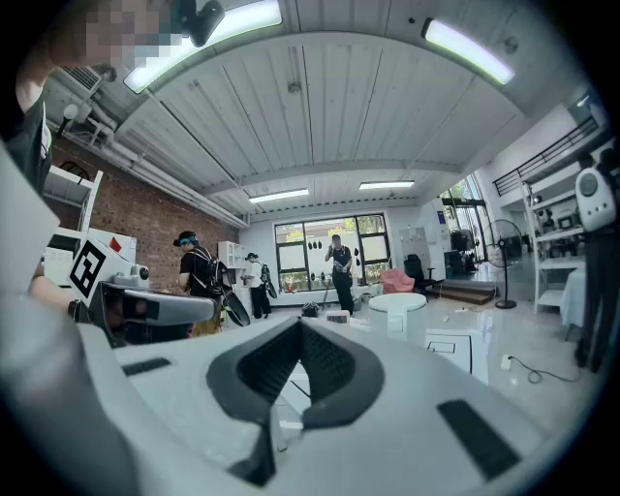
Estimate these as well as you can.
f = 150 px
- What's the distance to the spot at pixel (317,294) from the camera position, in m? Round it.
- 4.11 m.
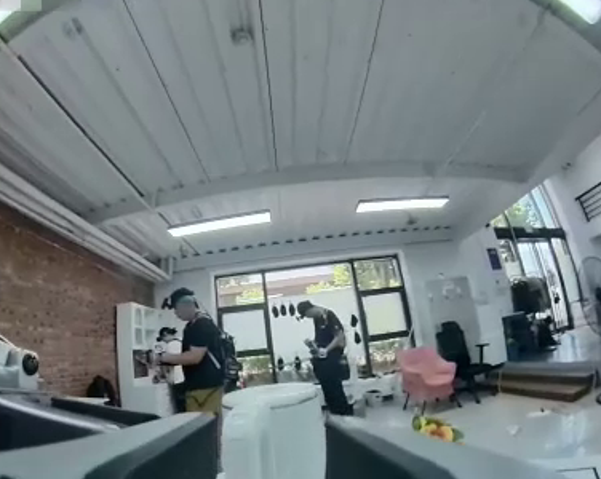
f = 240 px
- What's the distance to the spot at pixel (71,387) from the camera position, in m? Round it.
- 1.52 m.
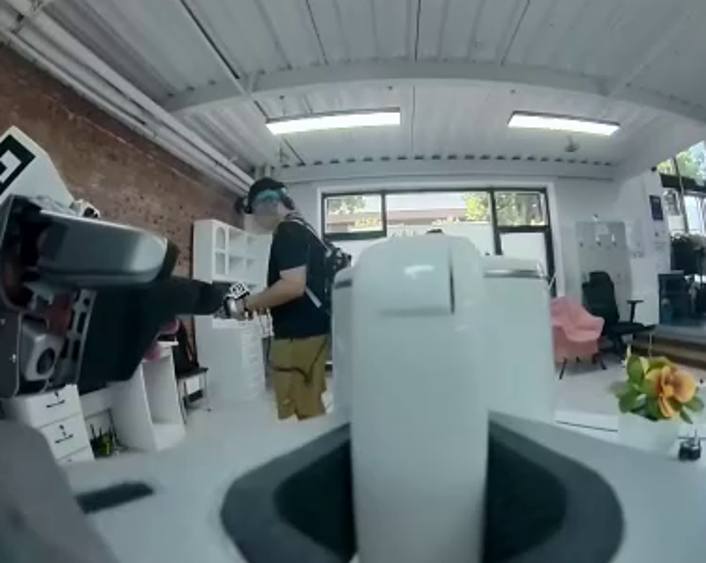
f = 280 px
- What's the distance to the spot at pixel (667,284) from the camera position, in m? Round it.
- 2.55 m.
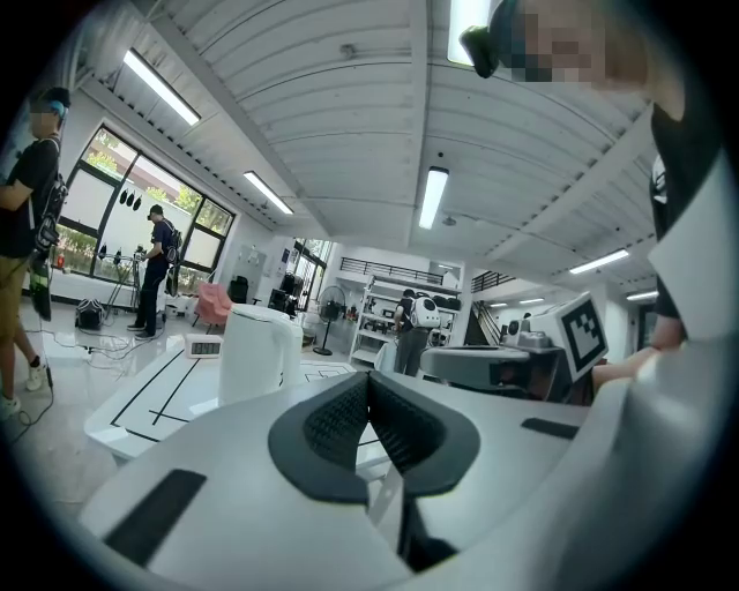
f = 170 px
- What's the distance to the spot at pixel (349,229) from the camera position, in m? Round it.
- 3.97 m.
